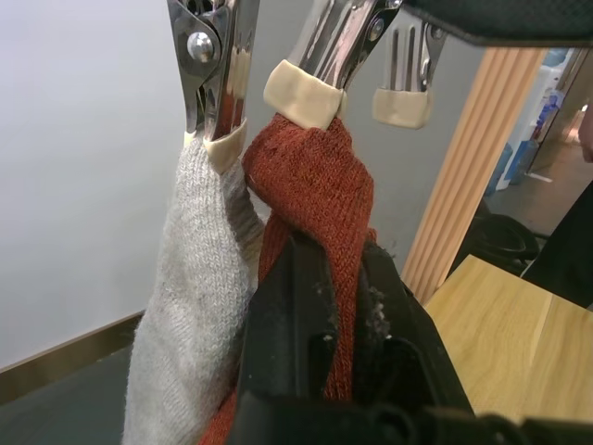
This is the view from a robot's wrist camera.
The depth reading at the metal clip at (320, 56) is 77 mm.
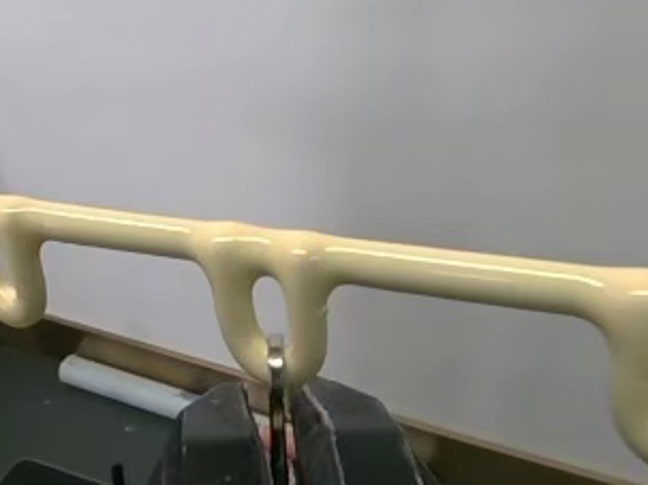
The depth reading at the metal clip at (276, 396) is 101 mm.
